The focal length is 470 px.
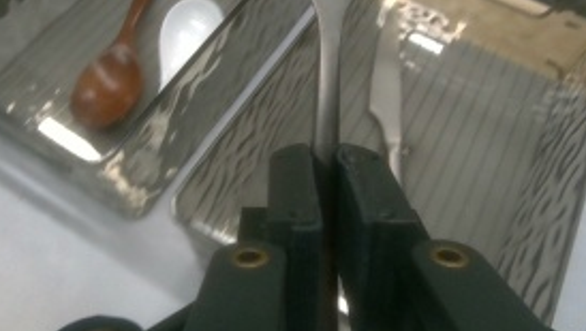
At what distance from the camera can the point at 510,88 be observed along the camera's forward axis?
13.00 inches

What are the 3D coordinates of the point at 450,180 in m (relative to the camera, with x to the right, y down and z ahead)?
(0.098, 0.009, 0.294)

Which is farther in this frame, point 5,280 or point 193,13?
point 193,13

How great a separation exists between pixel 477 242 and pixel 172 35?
234 millimetres

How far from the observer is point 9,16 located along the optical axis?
29.4 cm

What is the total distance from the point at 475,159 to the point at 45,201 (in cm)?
26.7

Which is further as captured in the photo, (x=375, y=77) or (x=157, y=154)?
(x=375, y=77)

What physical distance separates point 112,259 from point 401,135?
7.48 inches

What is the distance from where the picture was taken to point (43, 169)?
0.279m

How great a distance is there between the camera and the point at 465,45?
34.4 centimetres

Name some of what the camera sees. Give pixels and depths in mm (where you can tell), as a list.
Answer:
- metal fork (328, 22)
- knife (383, 103): 312 mm

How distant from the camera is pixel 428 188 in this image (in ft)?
0.952

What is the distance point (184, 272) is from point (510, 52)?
0.276 meters

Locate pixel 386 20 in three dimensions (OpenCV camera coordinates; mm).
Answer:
(70, -109, 347)

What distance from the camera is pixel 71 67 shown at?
312 mm

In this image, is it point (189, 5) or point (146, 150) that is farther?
point (189, 5)

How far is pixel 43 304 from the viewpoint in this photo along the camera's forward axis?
0.246 meters

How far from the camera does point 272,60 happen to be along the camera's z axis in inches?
12.70
